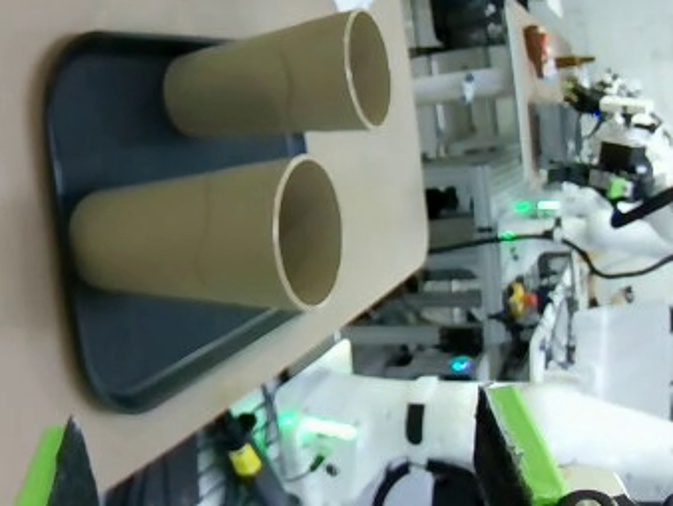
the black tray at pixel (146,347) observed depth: 19.9 inches
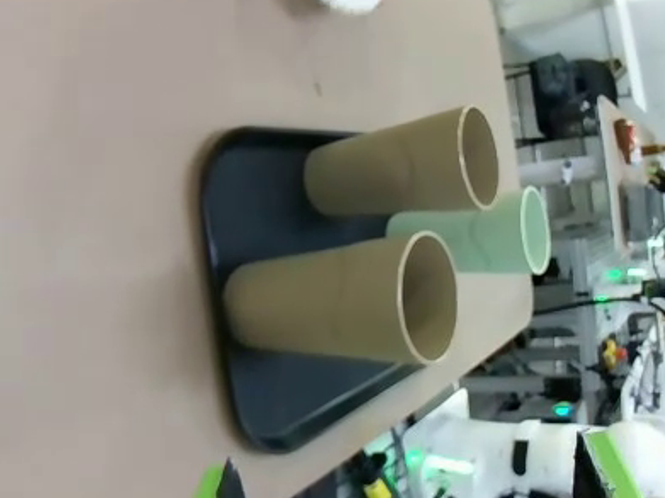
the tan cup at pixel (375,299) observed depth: 14.3 inches
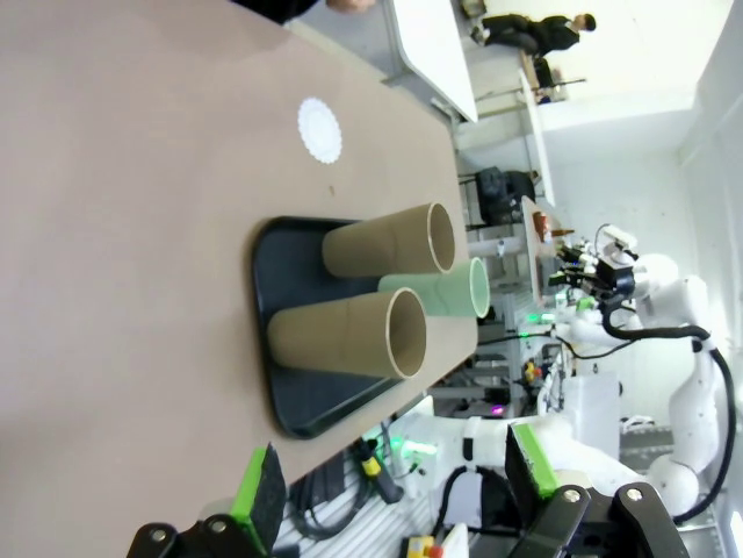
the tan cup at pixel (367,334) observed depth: 14.4 inches
